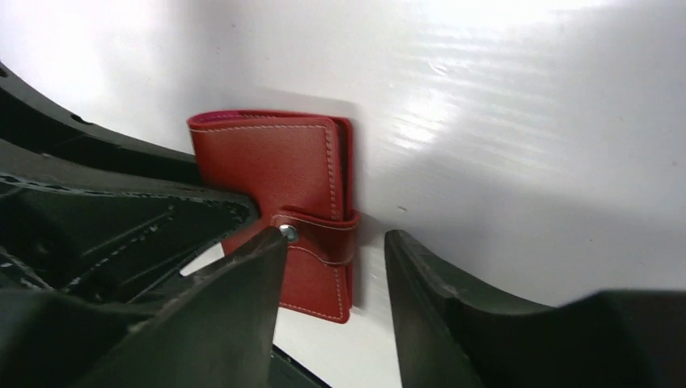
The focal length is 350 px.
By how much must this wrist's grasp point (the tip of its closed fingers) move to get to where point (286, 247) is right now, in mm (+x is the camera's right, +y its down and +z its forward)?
(-21, 6, 7)

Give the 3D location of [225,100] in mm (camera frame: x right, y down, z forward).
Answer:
(-64, -51, 193)

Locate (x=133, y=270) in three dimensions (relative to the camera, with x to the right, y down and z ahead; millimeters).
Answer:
(-91, 34, 152)

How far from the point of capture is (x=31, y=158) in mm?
121

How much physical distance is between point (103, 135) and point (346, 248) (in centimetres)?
12.2

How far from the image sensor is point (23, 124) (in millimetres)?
141

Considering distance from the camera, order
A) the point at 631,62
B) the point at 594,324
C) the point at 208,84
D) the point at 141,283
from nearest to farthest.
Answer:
the point at 594,324
the point at 631,62
the point at 141,283
the point at 208,84

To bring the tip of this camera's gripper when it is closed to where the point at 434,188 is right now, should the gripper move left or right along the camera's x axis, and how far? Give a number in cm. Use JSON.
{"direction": "right", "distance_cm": 3.9}

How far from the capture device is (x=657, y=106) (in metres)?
0.09

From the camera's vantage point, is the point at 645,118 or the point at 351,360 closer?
the point at 645,118

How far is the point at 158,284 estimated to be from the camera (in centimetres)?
15.5

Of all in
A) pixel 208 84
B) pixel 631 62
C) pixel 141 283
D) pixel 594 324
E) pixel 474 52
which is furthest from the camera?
pixel 208 84

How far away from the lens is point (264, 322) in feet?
0.36

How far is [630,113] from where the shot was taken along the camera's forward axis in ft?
0.31

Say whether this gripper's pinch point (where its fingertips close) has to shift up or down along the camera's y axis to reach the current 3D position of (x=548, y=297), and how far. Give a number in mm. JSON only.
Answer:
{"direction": "down", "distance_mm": 19}

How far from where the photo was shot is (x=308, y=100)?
6.24 inches

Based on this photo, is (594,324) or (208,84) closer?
(594,324)

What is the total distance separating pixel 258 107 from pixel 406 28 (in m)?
0.09

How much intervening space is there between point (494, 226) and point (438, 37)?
0.07 metres

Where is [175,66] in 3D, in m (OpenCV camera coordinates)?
(-0.101, -0.077, 0.211)

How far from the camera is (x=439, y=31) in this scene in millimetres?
115

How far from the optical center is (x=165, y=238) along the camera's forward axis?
0.503 feet

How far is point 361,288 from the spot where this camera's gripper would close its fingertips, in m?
0.04

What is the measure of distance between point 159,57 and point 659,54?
0.785 ft

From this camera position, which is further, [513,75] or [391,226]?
[391,226]

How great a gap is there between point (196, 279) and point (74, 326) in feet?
0.17
